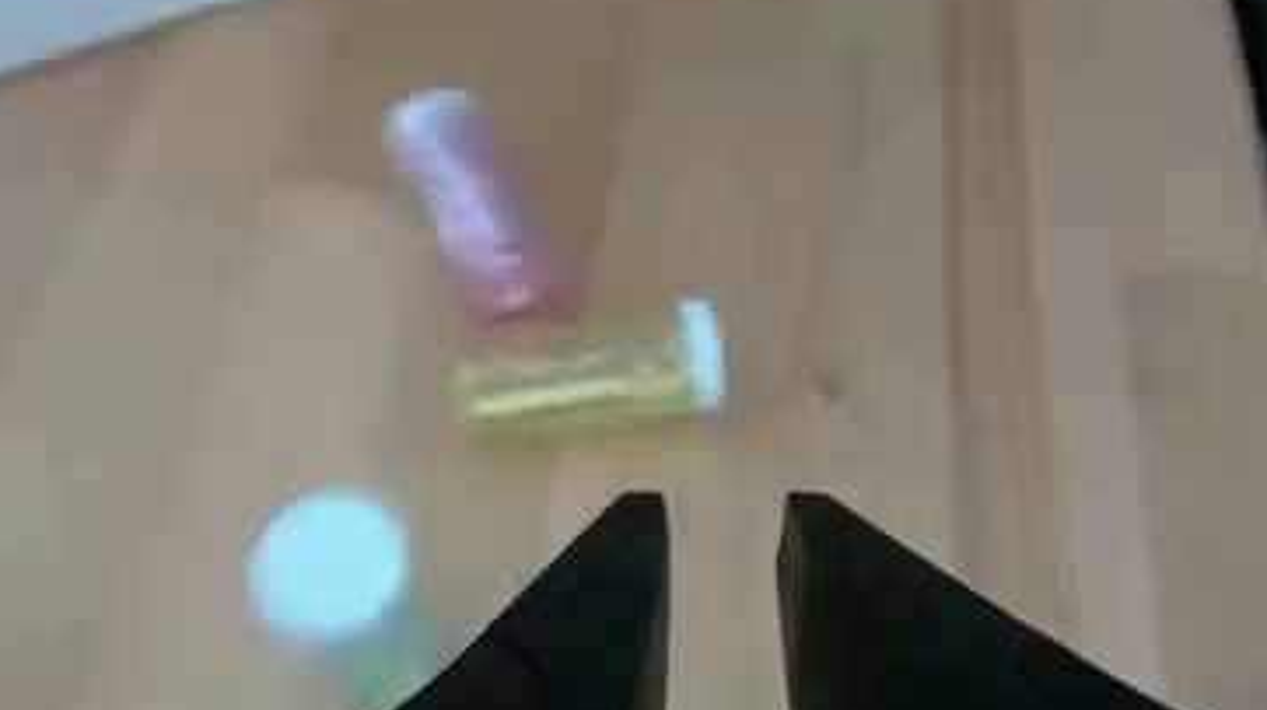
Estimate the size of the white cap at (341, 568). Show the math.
Real size ≈ 2.7 cm
Endpoints: (250, 568), (407, 568)
Size in the image = 407 - 250 = 157 px
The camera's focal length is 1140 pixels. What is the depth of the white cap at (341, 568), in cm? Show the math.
Depth = focal length * real size / size in the image = 1140 * 2.7 / 157 = 19.6 cm
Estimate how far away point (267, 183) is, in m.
0.32
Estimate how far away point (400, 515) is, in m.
0.27
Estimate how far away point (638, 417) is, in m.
0.27
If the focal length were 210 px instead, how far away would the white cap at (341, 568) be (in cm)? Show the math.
Depth = focal length * real size / size in the image = 210 * 2.7 / 157 = 3.6 cm
